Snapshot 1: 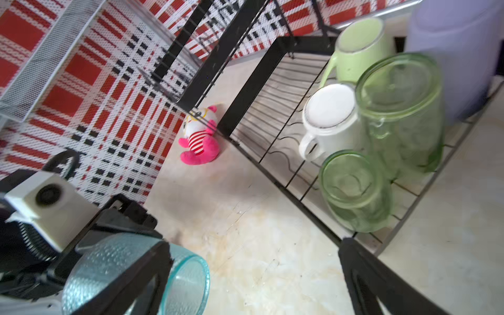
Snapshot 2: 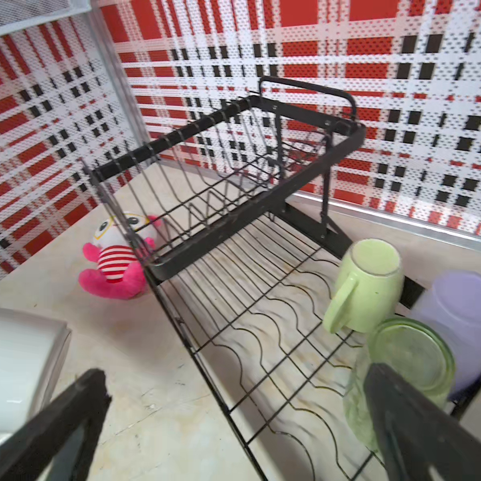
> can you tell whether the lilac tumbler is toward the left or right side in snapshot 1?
Right
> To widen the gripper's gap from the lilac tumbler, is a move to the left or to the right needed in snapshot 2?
Left
